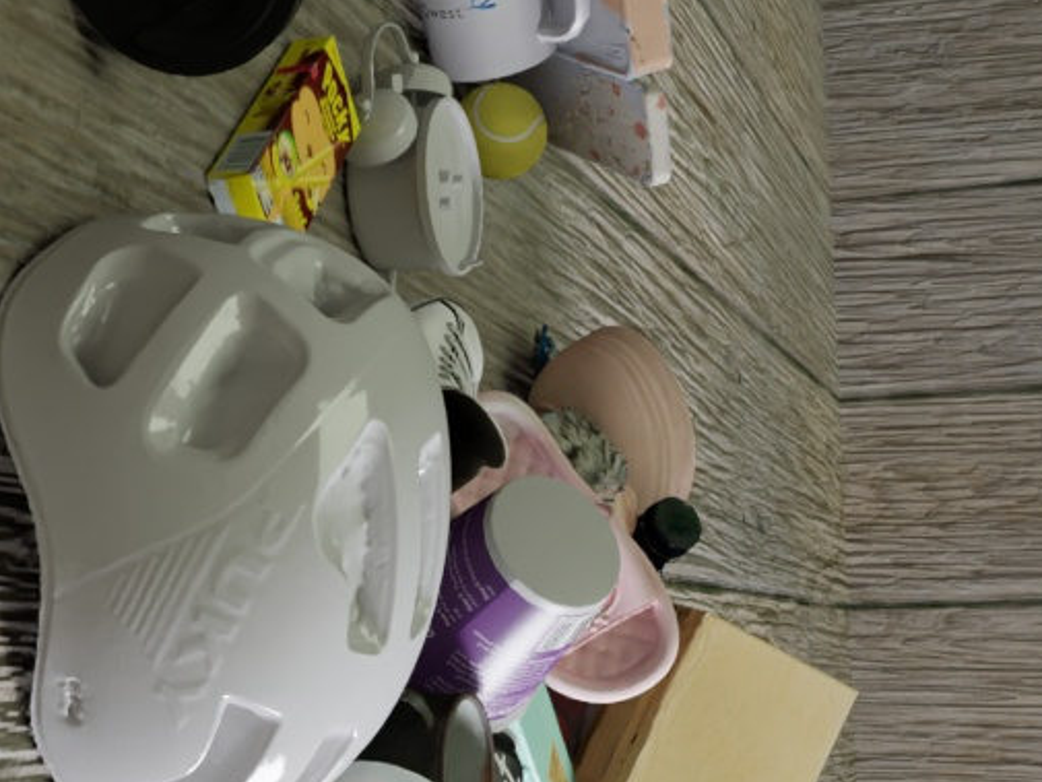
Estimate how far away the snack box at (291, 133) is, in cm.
99.3
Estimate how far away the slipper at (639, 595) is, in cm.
119.9
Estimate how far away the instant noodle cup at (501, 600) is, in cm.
105.7
